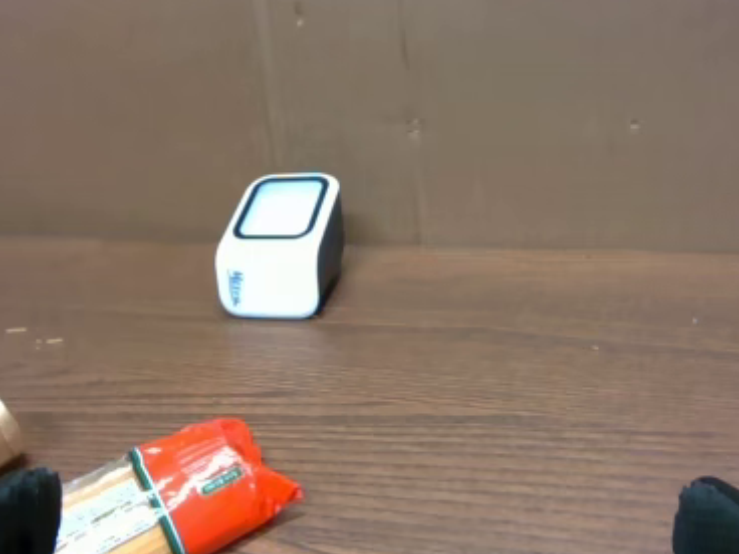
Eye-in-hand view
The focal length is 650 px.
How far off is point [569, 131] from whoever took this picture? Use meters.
0.569 m
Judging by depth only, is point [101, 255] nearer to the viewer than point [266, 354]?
no
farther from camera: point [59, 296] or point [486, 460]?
point [59, 296]
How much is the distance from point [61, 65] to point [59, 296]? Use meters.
0.267 m
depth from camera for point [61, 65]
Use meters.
0.712 m
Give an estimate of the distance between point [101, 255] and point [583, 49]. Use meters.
0.539 m
